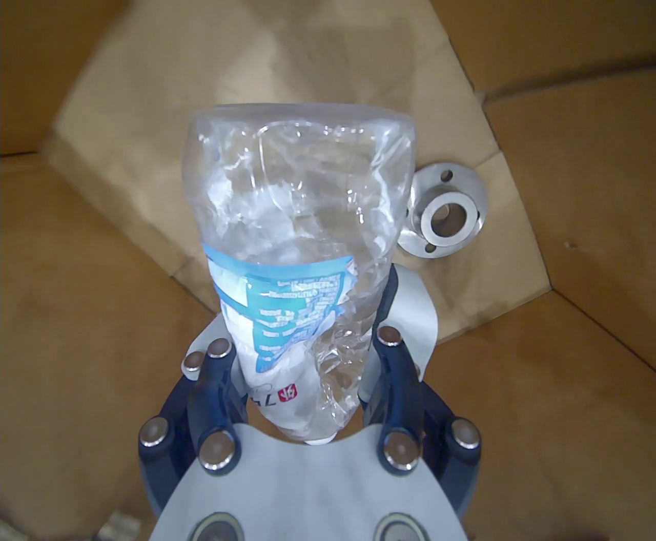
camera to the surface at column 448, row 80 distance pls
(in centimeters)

12.3 centimeters.

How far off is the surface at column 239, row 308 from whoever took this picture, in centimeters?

7.4 centimeters.

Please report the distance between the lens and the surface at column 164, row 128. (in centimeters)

14.1 centimeters.

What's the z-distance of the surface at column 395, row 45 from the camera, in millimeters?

117 millimeters.

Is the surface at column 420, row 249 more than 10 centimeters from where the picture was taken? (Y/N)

Y.

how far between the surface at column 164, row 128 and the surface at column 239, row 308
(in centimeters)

13.5 centimeters.

